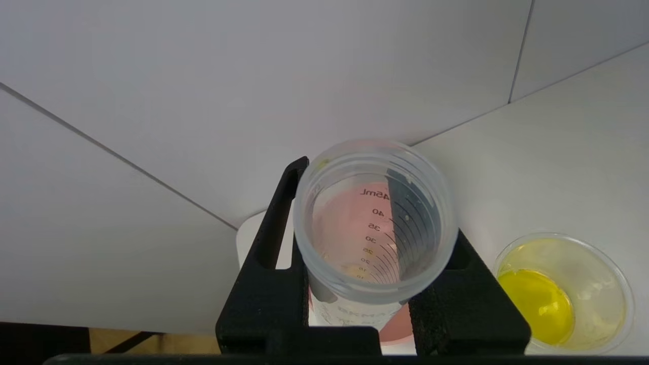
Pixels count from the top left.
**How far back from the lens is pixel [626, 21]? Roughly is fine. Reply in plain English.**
It's about 14 in away.

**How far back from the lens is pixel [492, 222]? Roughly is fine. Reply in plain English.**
It's about 14 in away.

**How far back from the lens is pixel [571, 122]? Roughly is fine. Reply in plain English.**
It's about 15 in away.

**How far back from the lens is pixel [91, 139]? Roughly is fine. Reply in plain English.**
It's about 11 in away.

